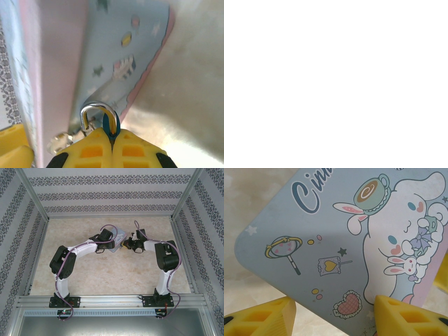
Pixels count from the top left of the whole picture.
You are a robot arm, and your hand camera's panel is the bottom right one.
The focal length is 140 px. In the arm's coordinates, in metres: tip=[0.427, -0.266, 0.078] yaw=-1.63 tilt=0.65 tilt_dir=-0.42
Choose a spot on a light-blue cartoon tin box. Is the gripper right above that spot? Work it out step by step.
Light-blue cartoon tin box: pixel (329, 231)
Where the gripper would land: (335, 303)
Gap right in the picture ~ -0.006 m
Gap up in the picture ~ 0.049 m
Picture right, in the arm's axes = (cos(yaw), sin(yaw)) = (cos(-1.63), sin(-1.63)) = (-0.059, -0.998)
Picture up, in the arm's axes = (-sin(yaw), cos(yaw)) = (0.998, -0.059)
Move = gap right * picture right + gap up * picture up = -0.006 * (-0.059, -0.998) + 0.049 * (0.998, -0.059) = (0.049, 0.003) m
Target = tip + move = (0.427, -0.266) + (0.049, 0.003) = (0.476, -0.263) m
Distance to move = sqrt(0.049**2 + 0.003**2) = 0.049 m
Lined up (within 0.02 m)? 0.049 >= 0.02, so no
